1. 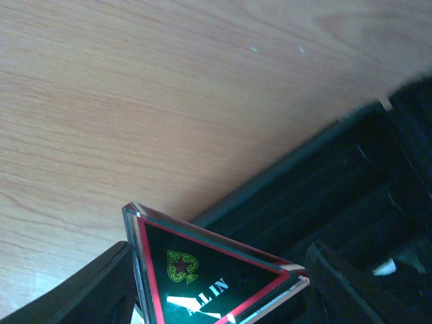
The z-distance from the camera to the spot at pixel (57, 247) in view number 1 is 192 mm.
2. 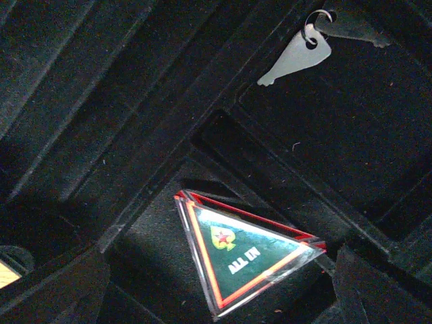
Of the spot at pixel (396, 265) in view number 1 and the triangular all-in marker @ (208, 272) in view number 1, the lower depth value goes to the triangular all-in marker @ (208, 272) in view number 1.
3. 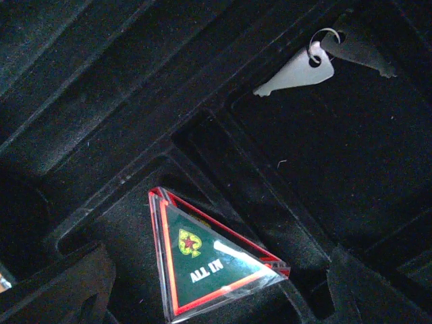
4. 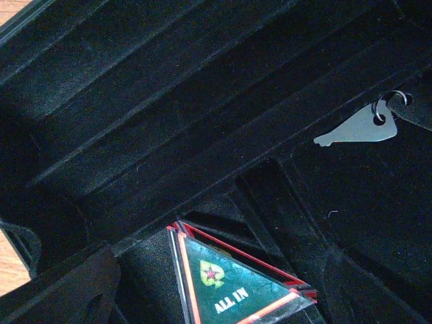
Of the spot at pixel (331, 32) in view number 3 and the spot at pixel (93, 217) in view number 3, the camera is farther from the spot at pixel (93, 217) in view number 3.
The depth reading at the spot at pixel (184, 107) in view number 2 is 127 mm.
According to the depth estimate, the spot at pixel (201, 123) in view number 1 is 196 mm from the camera.
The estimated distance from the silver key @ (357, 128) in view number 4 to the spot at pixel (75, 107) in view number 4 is 138 mm.
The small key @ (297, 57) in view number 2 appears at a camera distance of 120 mm.
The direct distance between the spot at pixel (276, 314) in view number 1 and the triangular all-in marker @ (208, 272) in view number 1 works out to 134 mm.
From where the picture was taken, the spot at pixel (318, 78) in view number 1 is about 200 mm away.
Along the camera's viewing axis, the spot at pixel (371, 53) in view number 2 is 119 mm out.
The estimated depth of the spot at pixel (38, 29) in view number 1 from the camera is 187 mm.
